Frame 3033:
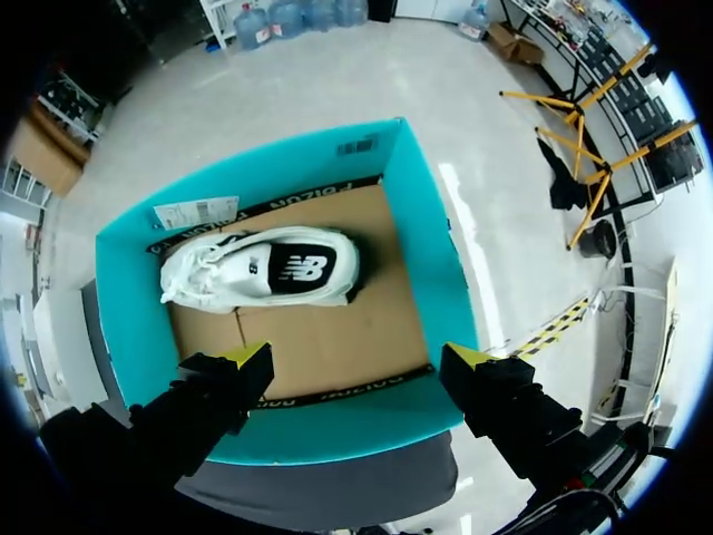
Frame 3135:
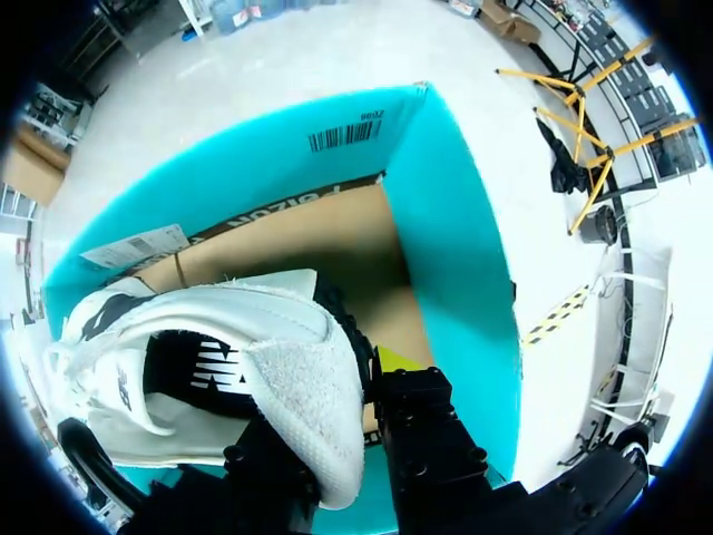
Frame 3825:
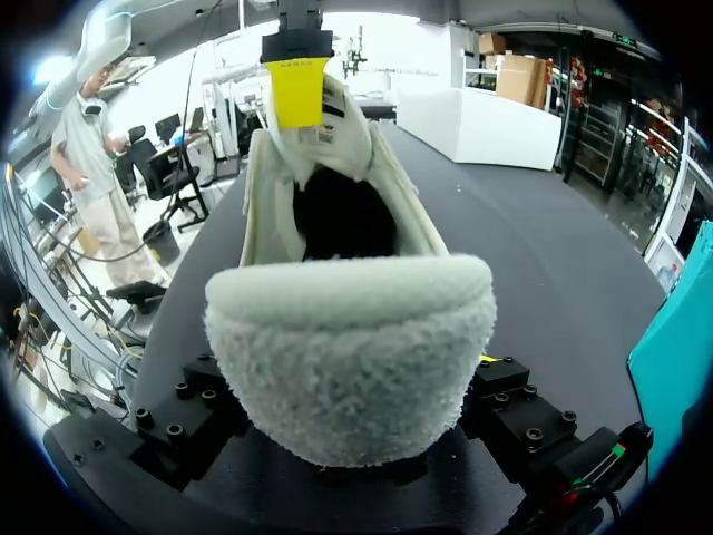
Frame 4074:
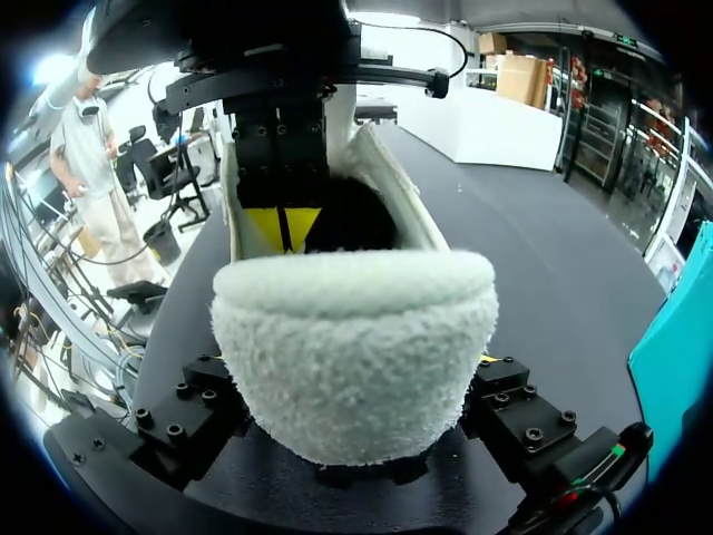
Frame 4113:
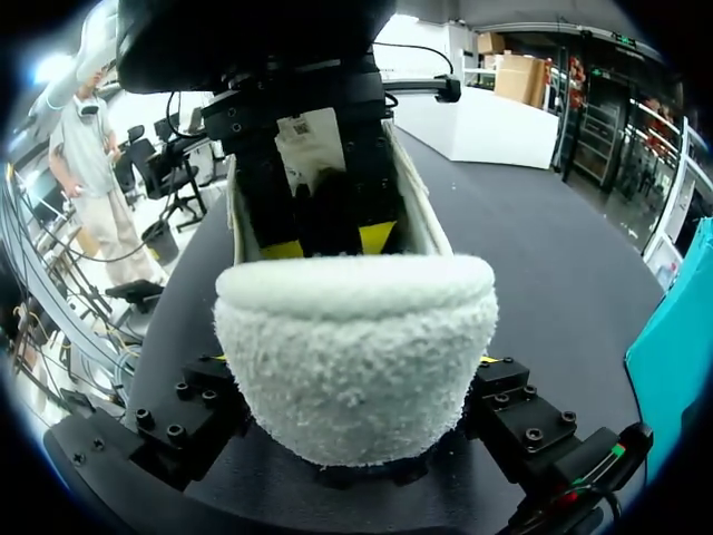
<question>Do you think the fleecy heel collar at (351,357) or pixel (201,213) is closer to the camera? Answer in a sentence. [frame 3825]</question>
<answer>Of the fleecy heel collar at (351,357) and pixel (201,213), the camera is closer to the fleecy heel collar at (351,357).</answer>
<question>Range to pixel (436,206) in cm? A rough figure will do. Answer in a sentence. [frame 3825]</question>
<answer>The estimated depth of pixel (436,206) from the camera is 26 cm.</answer>
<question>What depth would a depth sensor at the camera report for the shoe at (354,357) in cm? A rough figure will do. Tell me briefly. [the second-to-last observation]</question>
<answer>The depth at the shoe at (354,357) is 4 cm.</answer>
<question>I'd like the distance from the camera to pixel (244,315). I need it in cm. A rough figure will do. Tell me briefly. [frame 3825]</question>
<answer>Pixel (244,315) sits 4 cm from the camera.</answer>
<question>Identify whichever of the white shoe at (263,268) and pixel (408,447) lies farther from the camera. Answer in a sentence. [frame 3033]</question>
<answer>Out of the white shoe at (263,268) and pixel (408,447), the one further from the camera is pixel (408,447).</answer>
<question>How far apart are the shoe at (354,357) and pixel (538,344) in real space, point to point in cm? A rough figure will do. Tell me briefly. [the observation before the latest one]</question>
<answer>The shoe at (354,357) and pixel (538,344) are 16 cm apart.</answer>
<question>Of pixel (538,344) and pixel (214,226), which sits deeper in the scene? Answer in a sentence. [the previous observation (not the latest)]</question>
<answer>As for pixel (538,344) and pixel (214,226), the farther away is pixel (214,226).</answer>
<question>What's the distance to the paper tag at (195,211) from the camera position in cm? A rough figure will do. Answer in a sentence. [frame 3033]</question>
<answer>The estimated depth of the paper tag at (195,211) from the camera is 23 cm.</answer>
